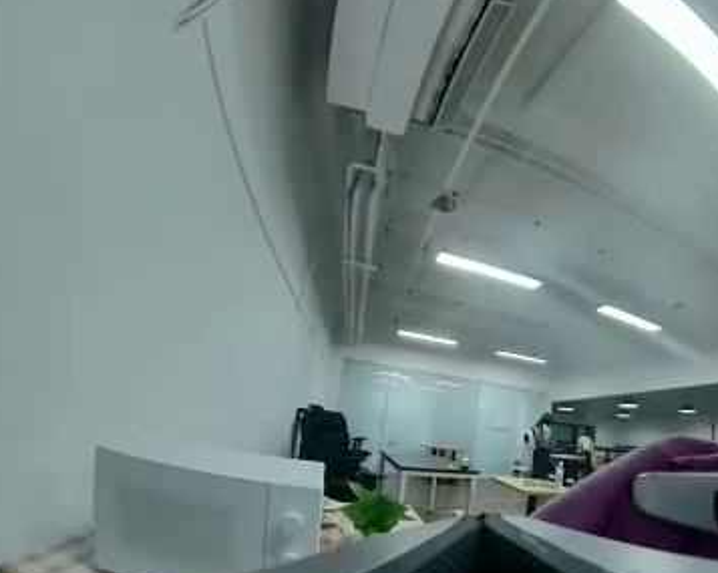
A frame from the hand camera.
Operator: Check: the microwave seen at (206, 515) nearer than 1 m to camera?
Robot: Yes
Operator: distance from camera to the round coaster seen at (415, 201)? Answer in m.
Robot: Not visible
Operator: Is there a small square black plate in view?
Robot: No
